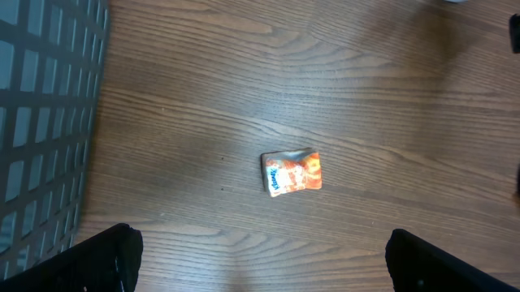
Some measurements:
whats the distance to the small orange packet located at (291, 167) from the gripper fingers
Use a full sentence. The distance separating the small orange packet located at (291, 167) from the fingertips is 24.9 cm.
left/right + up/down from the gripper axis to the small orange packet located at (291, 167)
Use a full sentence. In the gripper frame, pointing the fingers straight at the small orange packet located at (291, 167) calls for a shift of 3.8 cm to the right and 10.2 cm down.
